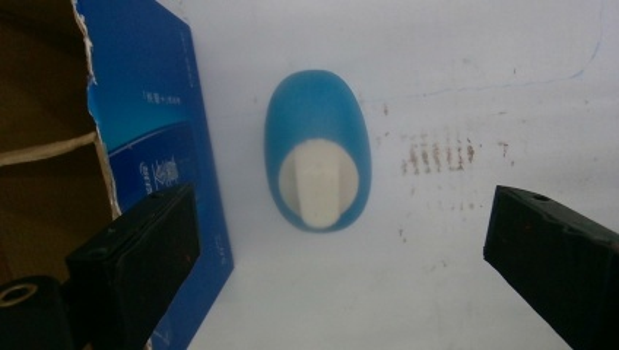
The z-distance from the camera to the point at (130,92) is 185 mm.
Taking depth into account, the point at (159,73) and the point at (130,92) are 47 mm apart.
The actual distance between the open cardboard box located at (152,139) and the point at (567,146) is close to 373 mm.
